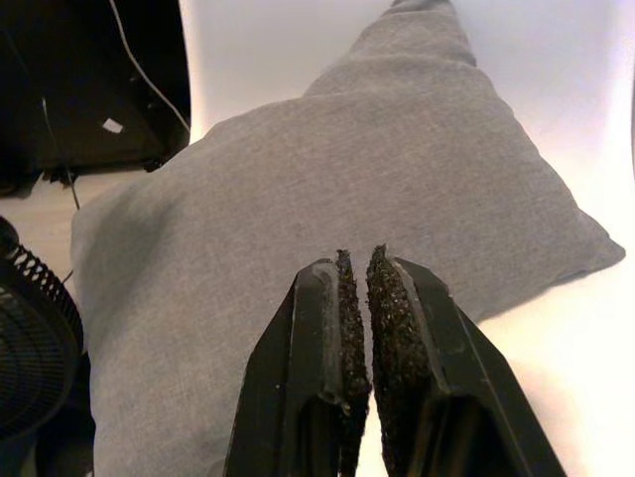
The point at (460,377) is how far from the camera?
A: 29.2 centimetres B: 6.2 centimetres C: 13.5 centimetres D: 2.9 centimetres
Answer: B: 6.2 centimetres
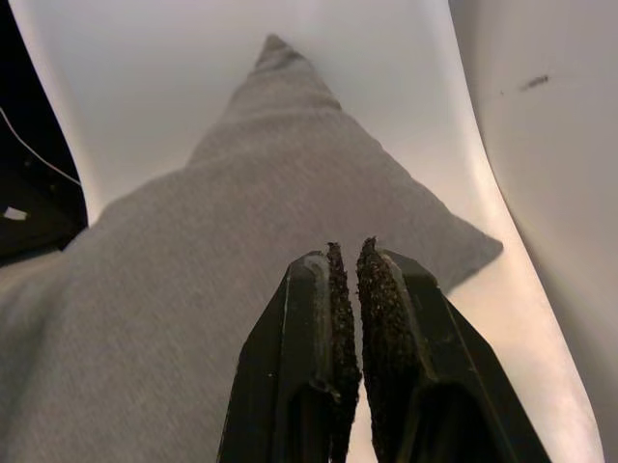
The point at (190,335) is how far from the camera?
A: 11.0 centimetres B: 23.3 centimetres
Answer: B: 23.3 centimetres
